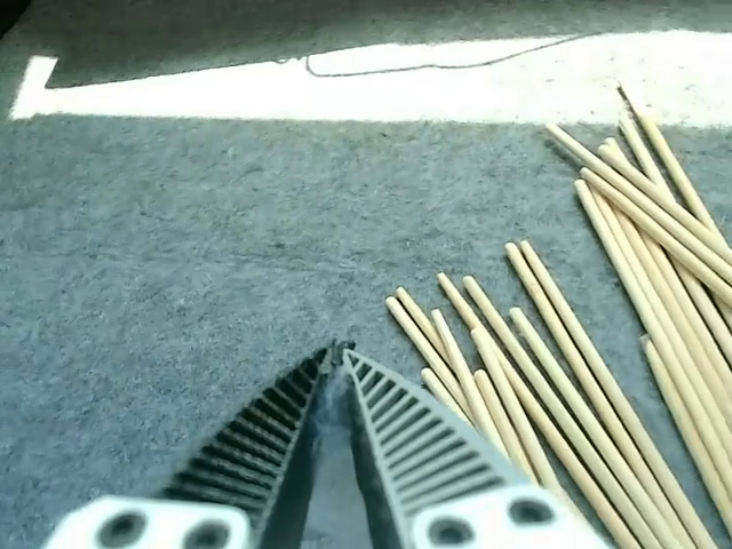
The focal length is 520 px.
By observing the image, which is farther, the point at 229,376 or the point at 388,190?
the point at 388,190

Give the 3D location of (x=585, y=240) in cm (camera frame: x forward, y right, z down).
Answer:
(24.9, 10.5, -1.6)

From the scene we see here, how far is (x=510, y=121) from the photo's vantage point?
0.981 feet

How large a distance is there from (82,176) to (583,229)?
316 millimetres

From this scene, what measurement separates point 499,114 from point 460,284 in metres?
0.117

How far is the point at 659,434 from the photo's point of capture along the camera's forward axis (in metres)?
0.200

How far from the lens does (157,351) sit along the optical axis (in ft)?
0.868

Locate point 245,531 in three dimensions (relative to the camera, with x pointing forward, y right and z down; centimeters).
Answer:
(7.2, -1.7, 3.5)

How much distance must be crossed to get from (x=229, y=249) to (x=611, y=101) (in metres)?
0.231

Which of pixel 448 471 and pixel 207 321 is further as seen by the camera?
pixel 207 321

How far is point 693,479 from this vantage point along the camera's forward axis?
0.621ft

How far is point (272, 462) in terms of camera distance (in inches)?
3.62

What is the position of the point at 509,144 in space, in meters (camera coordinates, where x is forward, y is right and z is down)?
(0.290, 0.080, -0.073)

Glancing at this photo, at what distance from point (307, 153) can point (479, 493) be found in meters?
0.267

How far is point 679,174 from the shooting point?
0.832ft

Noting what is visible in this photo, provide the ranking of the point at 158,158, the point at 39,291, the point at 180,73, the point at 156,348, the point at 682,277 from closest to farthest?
1. the point at 682,277
2. the point at 156,348
3. the point at 39,291
4. the point at 158,158
5. the point at 180,73

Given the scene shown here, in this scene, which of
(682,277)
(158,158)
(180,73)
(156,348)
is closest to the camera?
(682,277)

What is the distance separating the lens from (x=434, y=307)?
0.808 ft

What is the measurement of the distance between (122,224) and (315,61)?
0.565ft

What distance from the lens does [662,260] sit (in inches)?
9.13

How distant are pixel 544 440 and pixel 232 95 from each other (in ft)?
0.980

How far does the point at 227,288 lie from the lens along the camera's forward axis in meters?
0.276

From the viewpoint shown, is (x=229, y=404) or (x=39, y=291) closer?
(x=229, y=404)
